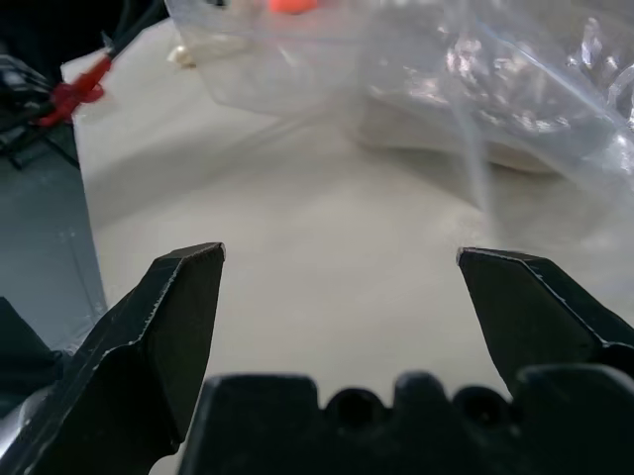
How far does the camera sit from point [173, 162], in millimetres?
Roughly 343 mm from the viewpoint.
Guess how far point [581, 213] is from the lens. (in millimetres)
Roughly 211 mm.
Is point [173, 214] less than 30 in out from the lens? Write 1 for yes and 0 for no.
1
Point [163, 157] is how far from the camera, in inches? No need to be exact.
Point [163, 157] sits about 14 in away.
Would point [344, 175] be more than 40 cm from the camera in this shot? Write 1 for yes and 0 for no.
0
